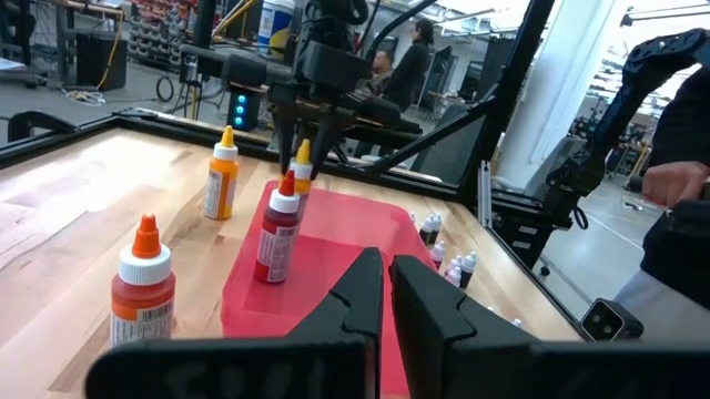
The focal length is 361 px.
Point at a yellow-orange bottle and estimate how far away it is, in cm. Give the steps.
Location: (223, 175)
Opposite edges: (217, 219), (227, 125)
Size in pixels = √((227 - 217)² + (219 - 125)²) = 95 px
Actual size ≈ 12.9 cm
Depth = focal length · actual size / size in pixels = 361 · 12.9 / 95 = 49.0 cm
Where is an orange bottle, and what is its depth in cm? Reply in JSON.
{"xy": [142, 292], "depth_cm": 22.9}
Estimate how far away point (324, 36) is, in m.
0.348
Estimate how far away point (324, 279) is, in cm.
43.7
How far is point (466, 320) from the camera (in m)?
0.065
